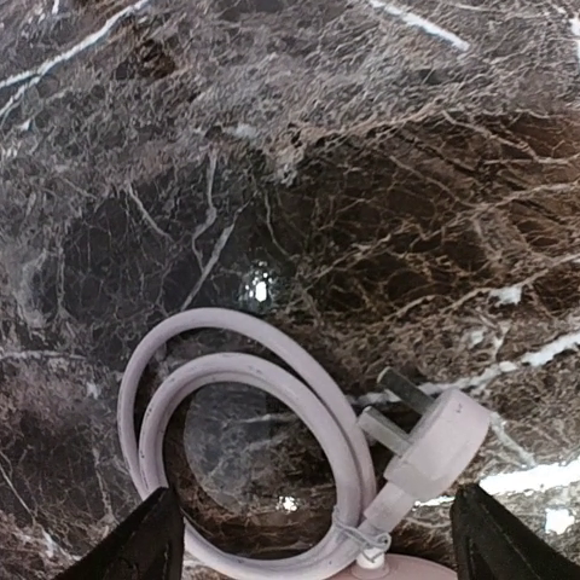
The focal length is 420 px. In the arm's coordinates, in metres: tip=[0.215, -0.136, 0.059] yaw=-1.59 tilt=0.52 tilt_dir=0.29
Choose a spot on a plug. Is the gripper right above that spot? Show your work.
Plug: at (433, 453)
Spot straight below the gripper: (340, 468)
Gap right in the image ≈ 0.028 m
Gap up in the image ≈ 0.010 m
Image right, in the arm's axes = (cos(yaw), sin(yaw)) = (cos(-1.59), sin(-1.59)) = (-0.019, -1.000)
Image up, in the arm's axes = (-sin(yaw), cos(yaw)) = (1.000, -0.019)
Move = gap right × image right + gap up × image up = 0.028 × (-0.019, -1.000) + 0.010 × (1.000, -0.019) = (0.009, -0.028) m
Target = tip + move = (0.215, -0.136) + (0.009, -0.028) = (0.224, -0.164) m
Distance to move = √(0.009² + (-0.028)²) = 0.029 m
Lined up (within 0.02 m)? 0.029 ≥ 0.02, so no
